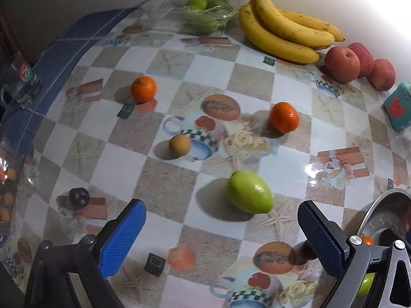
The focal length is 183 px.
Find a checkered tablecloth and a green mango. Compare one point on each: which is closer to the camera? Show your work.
Checkered tablecloth: pixel (172, 185), depth ≈ 19.9 cm
Green mango: pixel (249, 192), depth ≈ 16.8 cm
Depths: 16.8 < 19.9
Closer: green mango
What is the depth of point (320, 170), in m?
0.22
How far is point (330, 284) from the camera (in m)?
0.15
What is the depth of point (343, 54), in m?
0.24
